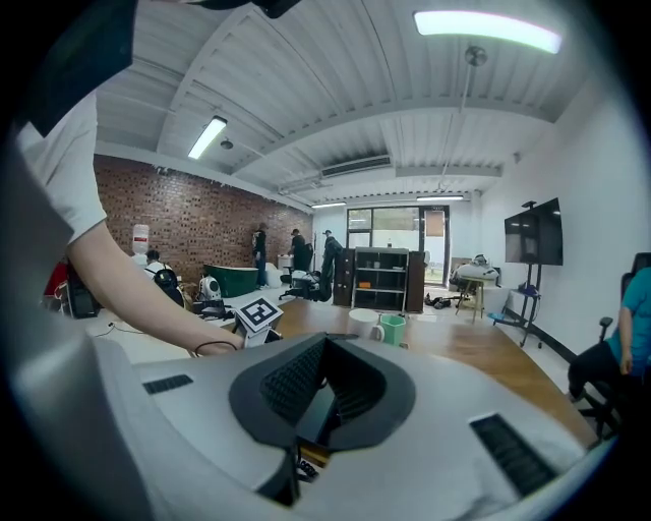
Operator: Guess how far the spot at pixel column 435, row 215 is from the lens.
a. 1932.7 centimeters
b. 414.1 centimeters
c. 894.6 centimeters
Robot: b
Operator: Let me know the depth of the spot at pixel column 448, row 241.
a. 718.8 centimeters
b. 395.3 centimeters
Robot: b
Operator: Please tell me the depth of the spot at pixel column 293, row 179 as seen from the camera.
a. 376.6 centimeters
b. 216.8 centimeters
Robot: a
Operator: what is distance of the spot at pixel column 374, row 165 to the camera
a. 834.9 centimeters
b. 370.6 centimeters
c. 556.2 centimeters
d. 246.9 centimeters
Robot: d
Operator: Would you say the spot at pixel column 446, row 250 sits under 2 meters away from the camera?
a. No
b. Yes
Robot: a
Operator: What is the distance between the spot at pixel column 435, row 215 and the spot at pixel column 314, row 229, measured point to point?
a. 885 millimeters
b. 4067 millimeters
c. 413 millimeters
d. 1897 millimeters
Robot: b
